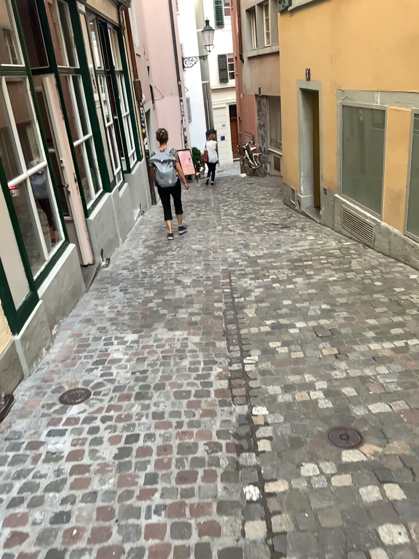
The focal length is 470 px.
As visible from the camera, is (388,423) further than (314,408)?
No

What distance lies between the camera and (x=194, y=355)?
3.29m

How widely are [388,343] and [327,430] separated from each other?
1.10 m

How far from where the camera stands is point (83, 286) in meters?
4.86

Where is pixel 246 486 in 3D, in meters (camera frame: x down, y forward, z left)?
(0.93, 2.03, -0.17)

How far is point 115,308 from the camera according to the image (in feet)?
14.0

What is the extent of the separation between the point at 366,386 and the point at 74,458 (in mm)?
1646

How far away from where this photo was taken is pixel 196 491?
6.63 feet

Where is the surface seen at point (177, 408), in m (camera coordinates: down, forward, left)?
(0.77, 2.65, 0.18)

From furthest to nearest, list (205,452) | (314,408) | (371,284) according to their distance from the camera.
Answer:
(371,284) > (314,408) > (205,452)

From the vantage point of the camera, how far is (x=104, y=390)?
2.86 meters

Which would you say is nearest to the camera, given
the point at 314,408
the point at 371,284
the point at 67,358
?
the point at 314,408

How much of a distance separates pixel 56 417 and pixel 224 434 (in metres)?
0.95

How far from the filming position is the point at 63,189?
4.56 meters

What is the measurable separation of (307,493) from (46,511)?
1.10m

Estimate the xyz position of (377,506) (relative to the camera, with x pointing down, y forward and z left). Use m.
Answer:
(0.93, 1.86, -0.67)

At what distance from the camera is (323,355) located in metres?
3.13

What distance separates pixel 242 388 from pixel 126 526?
1.15 meters

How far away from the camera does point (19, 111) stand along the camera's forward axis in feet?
12.1

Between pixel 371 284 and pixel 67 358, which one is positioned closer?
pixel 67 358

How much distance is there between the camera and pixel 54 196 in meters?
4.36

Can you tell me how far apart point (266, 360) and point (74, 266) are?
2303 mm
